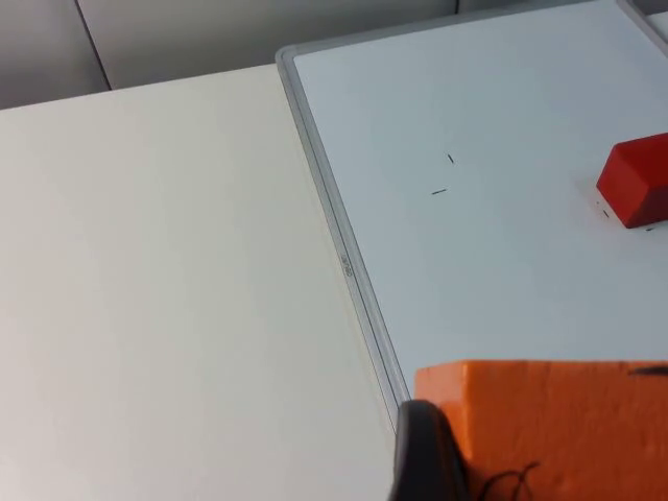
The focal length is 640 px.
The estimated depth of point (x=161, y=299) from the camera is 50.3 cm.
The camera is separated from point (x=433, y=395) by 12.0 cm.
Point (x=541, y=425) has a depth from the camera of 10.2 cm.
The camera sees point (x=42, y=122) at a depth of 63.0 cm.
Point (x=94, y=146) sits 60.7 cm from the camera.
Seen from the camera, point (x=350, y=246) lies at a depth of 52.4 cm.
